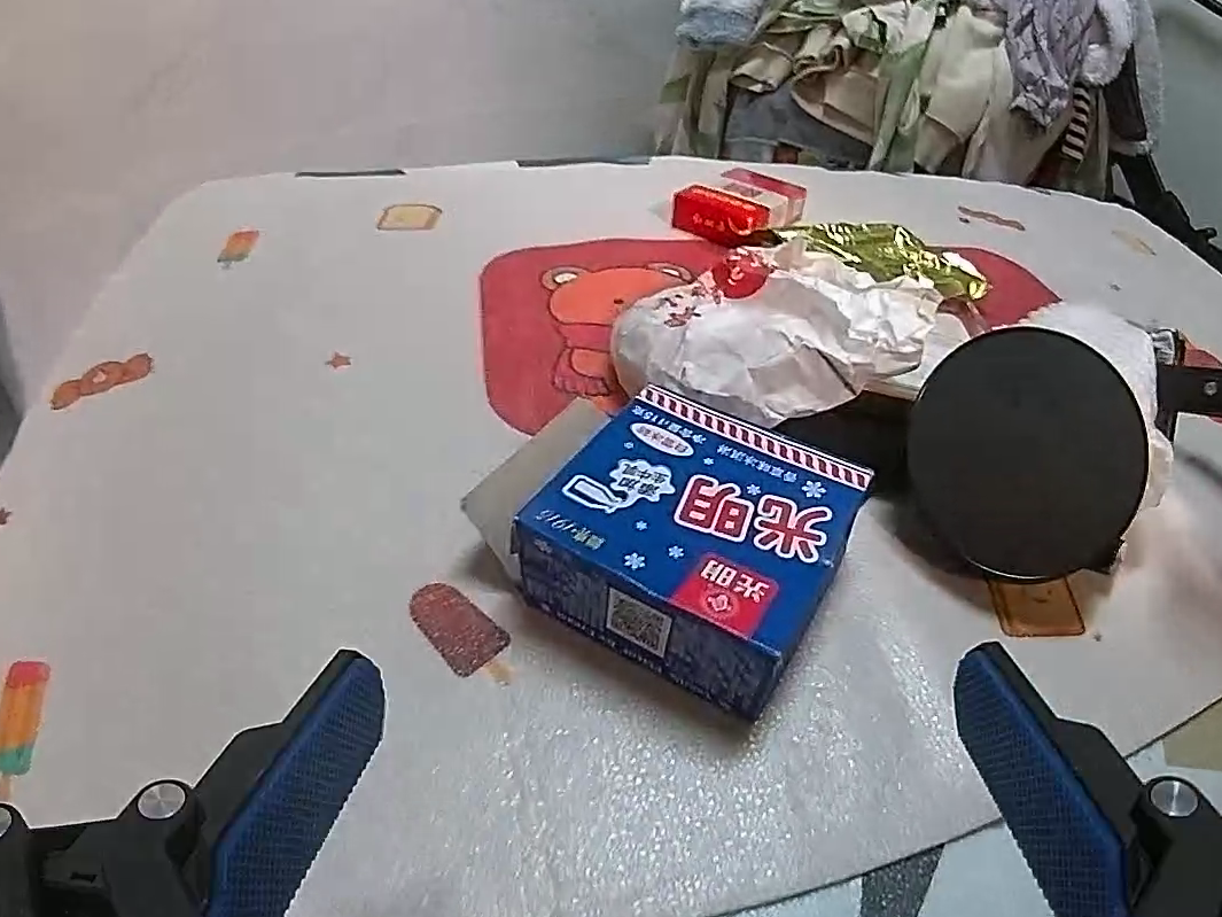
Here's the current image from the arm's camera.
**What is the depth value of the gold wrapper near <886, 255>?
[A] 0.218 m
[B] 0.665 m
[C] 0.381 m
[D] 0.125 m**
[C]

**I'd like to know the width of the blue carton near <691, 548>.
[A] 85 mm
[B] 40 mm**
[A]

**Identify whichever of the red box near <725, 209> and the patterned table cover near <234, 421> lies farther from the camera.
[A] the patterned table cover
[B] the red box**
[B]

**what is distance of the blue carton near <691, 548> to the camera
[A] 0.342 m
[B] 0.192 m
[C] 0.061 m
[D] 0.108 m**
[B]

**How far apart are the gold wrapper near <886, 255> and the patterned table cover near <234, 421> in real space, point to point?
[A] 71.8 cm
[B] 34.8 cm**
[B]

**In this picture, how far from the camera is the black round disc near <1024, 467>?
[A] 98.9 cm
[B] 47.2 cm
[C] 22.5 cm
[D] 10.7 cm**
[C]

